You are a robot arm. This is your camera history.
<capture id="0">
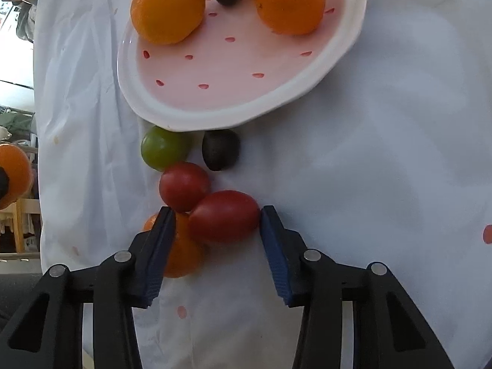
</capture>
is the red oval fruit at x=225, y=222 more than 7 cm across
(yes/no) no
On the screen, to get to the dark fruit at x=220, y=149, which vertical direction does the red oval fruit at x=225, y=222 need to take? up
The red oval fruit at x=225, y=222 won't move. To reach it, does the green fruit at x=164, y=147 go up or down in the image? down
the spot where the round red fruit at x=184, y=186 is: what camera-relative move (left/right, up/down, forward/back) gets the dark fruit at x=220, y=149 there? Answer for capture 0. 2.0 cm left, 2.1 cm down and 0.4 cm forward
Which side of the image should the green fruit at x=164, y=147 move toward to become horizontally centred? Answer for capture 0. right
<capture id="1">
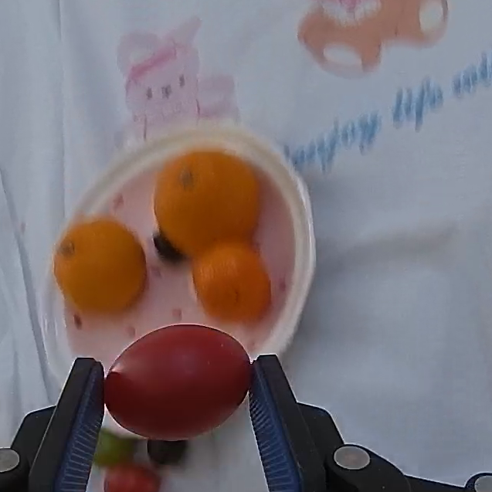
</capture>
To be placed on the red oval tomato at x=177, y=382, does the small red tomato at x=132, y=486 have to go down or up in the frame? up
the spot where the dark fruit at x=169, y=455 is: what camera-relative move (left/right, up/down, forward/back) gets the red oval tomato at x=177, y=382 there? 0.4 cm left, 7.8 cm down and 12.4 cm forward
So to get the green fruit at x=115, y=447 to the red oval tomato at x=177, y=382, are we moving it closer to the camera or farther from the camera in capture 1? closer
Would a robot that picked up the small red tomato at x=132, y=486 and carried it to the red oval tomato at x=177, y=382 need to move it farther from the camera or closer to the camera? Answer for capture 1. closer
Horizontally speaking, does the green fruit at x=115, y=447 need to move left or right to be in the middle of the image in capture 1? right
